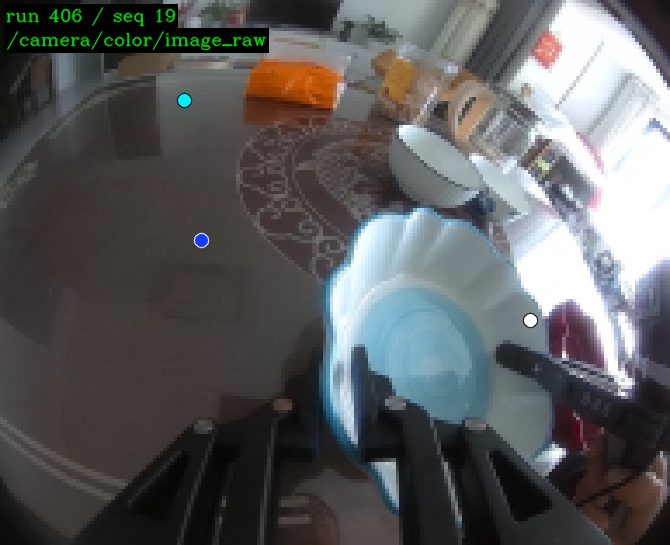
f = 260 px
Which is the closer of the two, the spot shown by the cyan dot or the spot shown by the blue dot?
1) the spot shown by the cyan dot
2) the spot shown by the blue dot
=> 2
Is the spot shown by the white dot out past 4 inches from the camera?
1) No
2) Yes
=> 2
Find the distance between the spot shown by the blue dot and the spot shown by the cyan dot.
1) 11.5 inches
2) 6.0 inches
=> 1
